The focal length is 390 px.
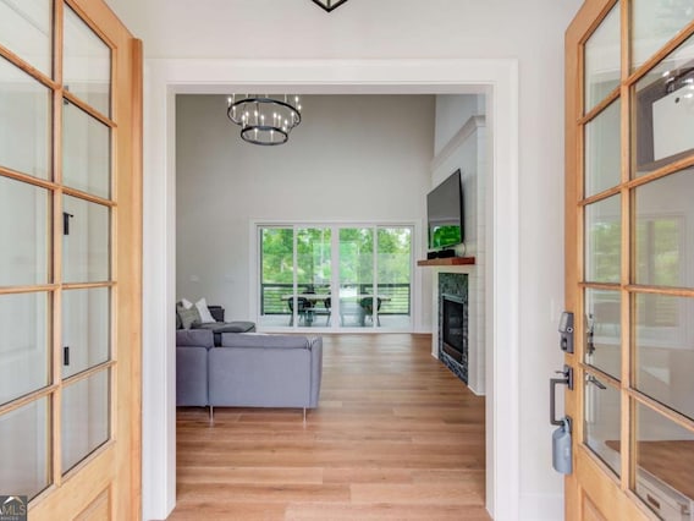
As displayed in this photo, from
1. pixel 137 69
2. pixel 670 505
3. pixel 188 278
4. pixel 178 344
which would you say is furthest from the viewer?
pixel 188 278

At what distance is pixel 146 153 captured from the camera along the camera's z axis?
6.62 ft

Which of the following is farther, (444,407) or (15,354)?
(444,407)

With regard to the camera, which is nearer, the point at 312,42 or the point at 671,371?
the point at 671,371

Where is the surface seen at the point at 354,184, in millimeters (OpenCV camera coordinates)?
(162, -1602, 8143)

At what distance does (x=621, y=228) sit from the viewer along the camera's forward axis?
49.3 inches

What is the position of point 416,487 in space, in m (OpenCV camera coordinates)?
(0.44, 1.44, 2.46)

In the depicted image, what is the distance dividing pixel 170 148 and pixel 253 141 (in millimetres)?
3962

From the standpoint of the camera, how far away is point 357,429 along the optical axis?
335 cm

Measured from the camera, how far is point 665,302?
108 cm

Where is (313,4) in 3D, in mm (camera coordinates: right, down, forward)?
(-175, -1325, 2006)

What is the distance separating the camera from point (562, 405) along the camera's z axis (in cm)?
199

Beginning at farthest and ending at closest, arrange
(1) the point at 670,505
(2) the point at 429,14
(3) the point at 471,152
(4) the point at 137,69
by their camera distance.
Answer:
(3) the point at 471,152, (2) the point at 429,14, (4) the point at 137,69, (1) the point at 670,505

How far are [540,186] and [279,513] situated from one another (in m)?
2.29

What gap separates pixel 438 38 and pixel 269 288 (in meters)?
6.81

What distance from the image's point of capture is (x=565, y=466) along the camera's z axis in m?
1.49

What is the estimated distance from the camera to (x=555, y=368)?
200cm

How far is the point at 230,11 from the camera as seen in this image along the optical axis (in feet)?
6.58

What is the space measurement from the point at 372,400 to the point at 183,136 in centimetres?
664

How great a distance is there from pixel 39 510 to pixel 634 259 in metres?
1.91

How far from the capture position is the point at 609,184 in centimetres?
135

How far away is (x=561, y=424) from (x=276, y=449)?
2.17 m

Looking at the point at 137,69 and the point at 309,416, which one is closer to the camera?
the point at 137,69
